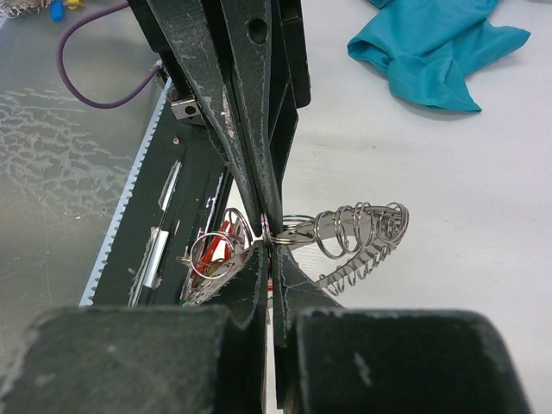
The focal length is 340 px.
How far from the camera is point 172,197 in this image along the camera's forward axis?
0.435 metres

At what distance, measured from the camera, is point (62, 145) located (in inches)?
18.82

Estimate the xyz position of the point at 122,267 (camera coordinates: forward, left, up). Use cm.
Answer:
(40.3, 18.4, -7.2)

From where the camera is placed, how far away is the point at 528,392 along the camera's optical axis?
12.99 inches

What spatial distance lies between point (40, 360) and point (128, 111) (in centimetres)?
52.5

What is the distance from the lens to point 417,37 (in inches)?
18.82

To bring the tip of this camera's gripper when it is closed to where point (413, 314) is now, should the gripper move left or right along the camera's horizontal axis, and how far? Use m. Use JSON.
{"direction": "right", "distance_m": 0.016}

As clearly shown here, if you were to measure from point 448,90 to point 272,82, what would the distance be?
0.382m

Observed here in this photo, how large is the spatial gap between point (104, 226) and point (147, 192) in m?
0.068

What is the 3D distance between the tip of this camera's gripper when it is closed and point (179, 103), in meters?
0.101

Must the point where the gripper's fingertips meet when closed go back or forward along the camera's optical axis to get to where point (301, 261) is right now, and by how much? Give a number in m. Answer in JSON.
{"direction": "forward", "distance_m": 0.246}

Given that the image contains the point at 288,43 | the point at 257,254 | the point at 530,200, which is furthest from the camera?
the point at 530,200

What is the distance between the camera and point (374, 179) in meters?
0.428

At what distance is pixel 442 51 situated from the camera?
0.471 m

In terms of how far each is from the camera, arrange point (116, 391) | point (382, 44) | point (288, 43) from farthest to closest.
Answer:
1. point (382, 44)
2. point (288, 43)
3. point (116, 391)

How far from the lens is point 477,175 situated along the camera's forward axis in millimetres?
421

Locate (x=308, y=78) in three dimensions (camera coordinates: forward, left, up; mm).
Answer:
(181, -17, 70)

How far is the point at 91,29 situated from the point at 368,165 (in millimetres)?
515

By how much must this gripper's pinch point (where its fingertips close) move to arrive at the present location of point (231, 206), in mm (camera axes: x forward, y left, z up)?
(278, 54, 19)

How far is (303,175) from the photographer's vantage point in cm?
43.8

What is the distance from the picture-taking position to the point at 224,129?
0.137 metres

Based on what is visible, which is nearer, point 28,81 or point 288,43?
point 288,43

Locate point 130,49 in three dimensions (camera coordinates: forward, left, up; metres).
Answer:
(0.541, 0.235, 0.257)

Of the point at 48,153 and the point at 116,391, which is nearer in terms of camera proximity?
the point at 116,391

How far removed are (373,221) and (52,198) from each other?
0.443 m

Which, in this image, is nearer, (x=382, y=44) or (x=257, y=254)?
(x=257, y=254)

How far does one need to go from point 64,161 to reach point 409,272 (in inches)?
18.77
